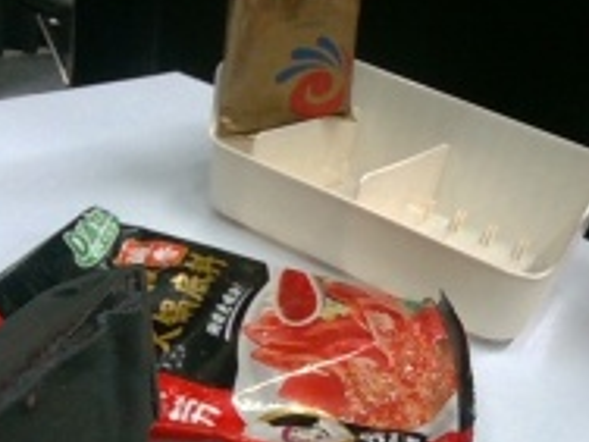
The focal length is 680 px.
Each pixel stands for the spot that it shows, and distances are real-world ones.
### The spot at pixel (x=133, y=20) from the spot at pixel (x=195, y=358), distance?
About 139.6 centimeters apart.

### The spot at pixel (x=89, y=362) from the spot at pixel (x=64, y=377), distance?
About 0.5 centimeters apart.

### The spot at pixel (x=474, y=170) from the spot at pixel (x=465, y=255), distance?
About 13.9 centimeters apart.

